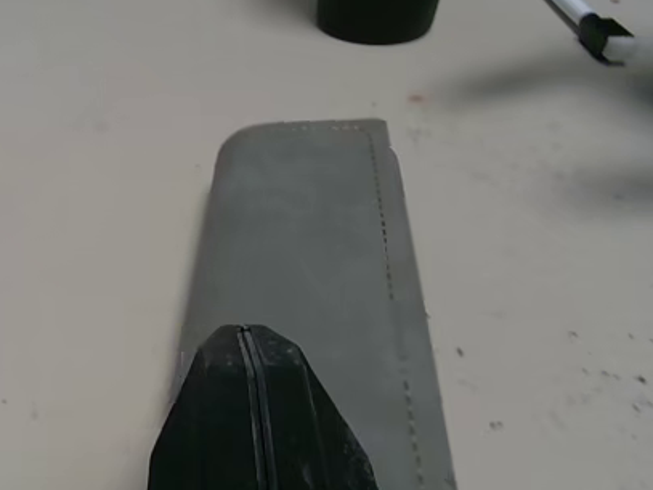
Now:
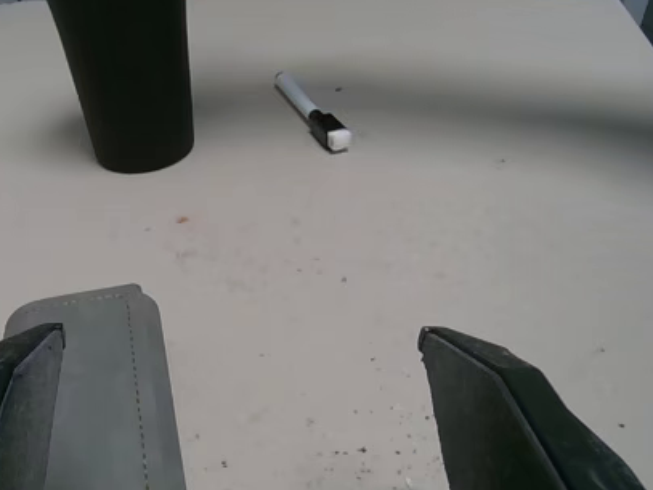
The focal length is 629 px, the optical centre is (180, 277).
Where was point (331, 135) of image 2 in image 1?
[611, 41]
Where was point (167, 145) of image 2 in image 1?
[404, 21]
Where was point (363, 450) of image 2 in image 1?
[641, 379]
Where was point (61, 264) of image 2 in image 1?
[273, 114]
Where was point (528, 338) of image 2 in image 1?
out of view
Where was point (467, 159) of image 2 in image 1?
out of view
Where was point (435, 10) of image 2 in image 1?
out of view
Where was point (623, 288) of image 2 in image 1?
out of view
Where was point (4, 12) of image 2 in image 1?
out of view
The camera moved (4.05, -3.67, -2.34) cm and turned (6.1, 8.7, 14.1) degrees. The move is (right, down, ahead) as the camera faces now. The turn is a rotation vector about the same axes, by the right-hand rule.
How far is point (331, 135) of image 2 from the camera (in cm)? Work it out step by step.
In image 1: (611, 41)
Lens distortion: too large to triangulate
Depth by eye: about 34.0 cm
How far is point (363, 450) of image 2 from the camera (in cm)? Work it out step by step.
In image 1: (641, 379)
Lens distortion: too large to triangulate
Depth by eye: about 19.5 cm
